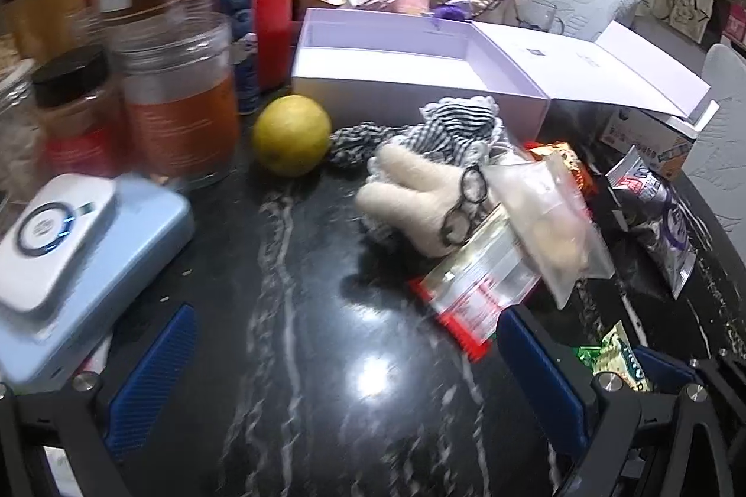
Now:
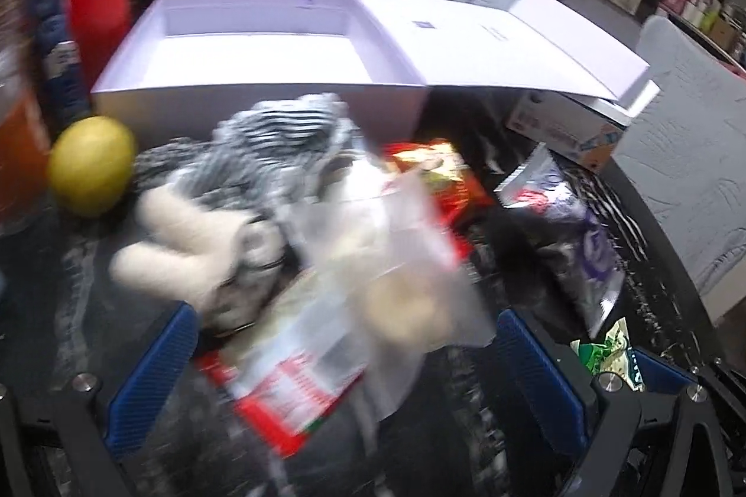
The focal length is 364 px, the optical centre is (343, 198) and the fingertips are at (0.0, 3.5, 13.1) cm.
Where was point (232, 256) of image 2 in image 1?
[457, 192]
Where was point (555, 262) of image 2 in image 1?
[645, 237]
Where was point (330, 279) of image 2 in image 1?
[505, 225]
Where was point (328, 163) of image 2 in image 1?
[491, 149]
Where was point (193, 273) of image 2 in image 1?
[429, 202]
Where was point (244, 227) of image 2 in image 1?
[462, 174]
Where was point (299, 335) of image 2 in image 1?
[486, 264]
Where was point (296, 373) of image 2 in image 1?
[485, 292]
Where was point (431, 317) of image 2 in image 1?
[576, 253]
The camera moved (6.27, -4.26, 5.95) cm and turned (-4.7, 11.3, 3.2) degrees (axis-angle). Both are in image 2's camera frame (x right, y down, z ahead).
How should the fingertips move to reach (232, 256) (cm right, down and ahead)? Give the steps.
Same point in image 1: (457, 192)
Lens distortion: small
Corrected for the turn = (457, 192) rotated by (4.7, -11.3, -3.2) degrees = (381, 159)
Shift in x = 381 − 232 = 149 px
Pixels from centre = 381 − 343 = 38 px
Depth = (focal length × move right − pixels from centre × move ahead) ÷ shift = (364 × 6.27 − 38 × 5.95) ÷ 149 = (2282.28 − 226.1) ÷ 149 = 2056.18 ÷ 149 = 13.8 cm
Right of the camera ≈ -4.4 cm
Down from the camera ≈ 2.3 cm
Offset = (right, down, depth) − fingertips = (-4.4, 2.3, 13.8) − (0.0, 3.5, 13.1) = (-4.4, -1.2, 0.7) cm
If I closed now, would that point be between the fingertips? maybe
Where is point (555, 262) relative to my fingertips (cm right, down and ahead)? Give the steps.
Same point in image 1: (645, 237)
Lens distortion: noticeable, but triangulation still works here
Corrected for the turn = (645, 237) rotated by (4.7, -11.3, -3.2) degrees = (540, 191)
Shift in y = 191 − 262 = -71 px
Pixels from centre = 191 − 198 = -7 px
Depth = (focal length × move down − pixels from centre × move ahead) ÷ shift = (364 × (-4.26) − (-7) × 5.95) ÷ (-71) = (-1550.64 − (-41.65)) ÷ (-71) = -1508.99 ÷ (-71) = 21.3 cm
Right of the camera ≈ 14.3 cm
Down from the camera ≈ 4.3 cm
Offset = (right, down, depth) − fingertips = (14.3, 4.3, 21.3) − (0.0, 3.5, 13.1) = (14.3, 0.8, 8.2) cm
If I closed now, would that point be between the fingertips? no
